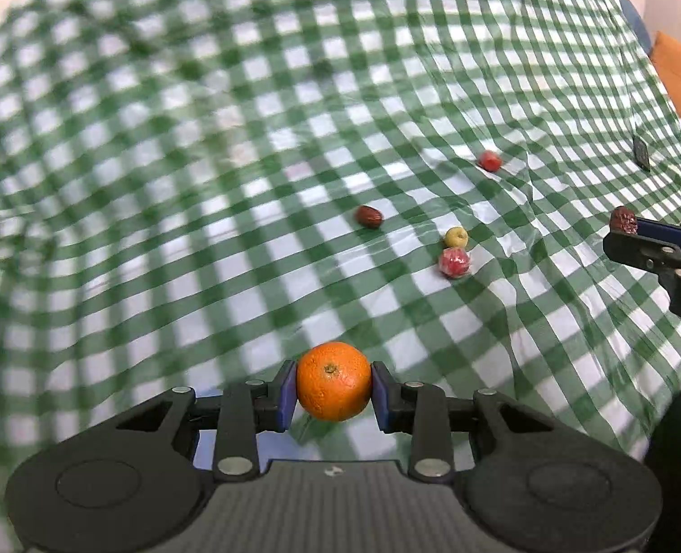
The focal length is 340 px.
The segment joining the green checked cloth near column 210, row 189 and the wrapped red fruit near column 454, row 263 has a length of 0.332 metres.
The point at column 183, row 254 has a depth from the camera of 0.376 metres.
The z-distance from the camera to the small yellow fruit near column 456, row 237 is 0.353 metres.
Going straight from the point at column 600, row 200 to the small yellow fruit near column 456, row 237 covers 0.310 metres.
